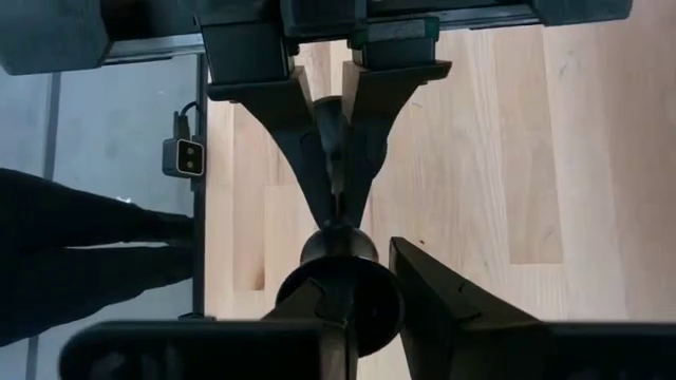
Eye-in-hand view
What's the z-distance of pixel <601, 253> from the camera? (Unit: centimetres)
roughly 32.4 cm
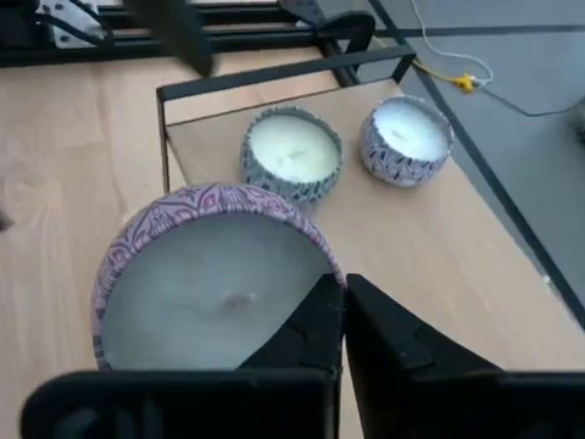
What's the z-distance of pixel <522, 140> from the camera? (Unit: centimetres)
roughly 185.3 cm
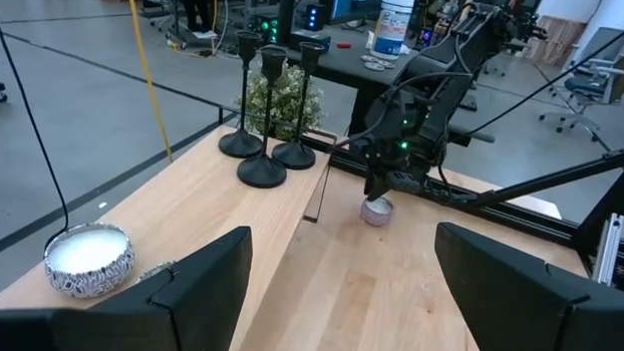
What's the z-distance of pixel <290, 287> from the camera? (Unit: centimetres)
roughly 47.9 cm
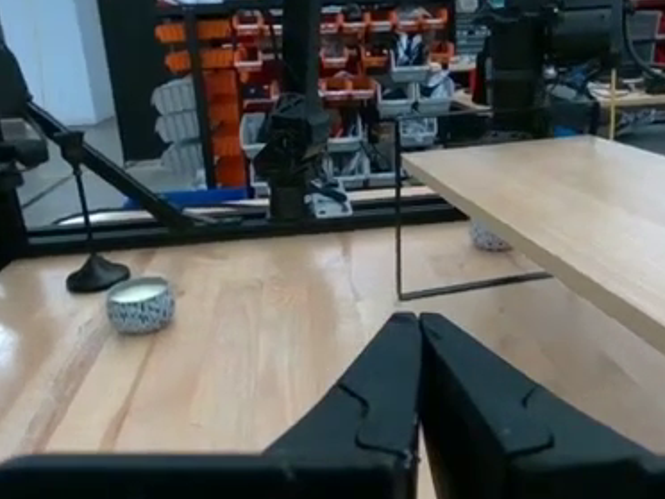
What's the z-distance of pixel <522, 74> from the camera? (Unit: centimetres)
roughly 59.4 cm
